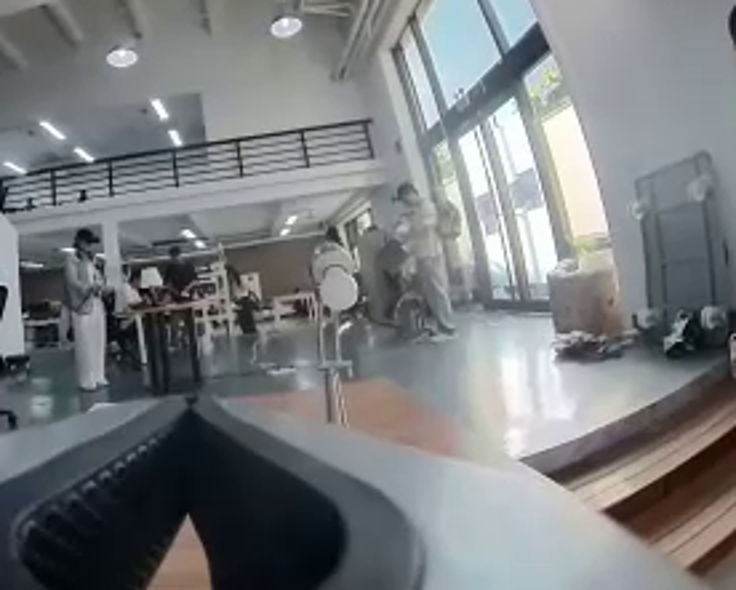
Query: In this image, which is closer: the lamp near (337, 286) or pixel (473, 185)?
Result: The lamp near (337, 286).
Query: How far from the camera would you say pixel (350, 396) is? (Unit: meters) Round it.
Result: 1.4 m.
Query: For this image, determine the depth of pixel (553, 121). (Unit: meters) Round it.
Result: 4.0 m.
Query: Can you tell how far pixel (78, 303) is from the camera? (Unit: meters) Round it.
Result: 3.0 m.
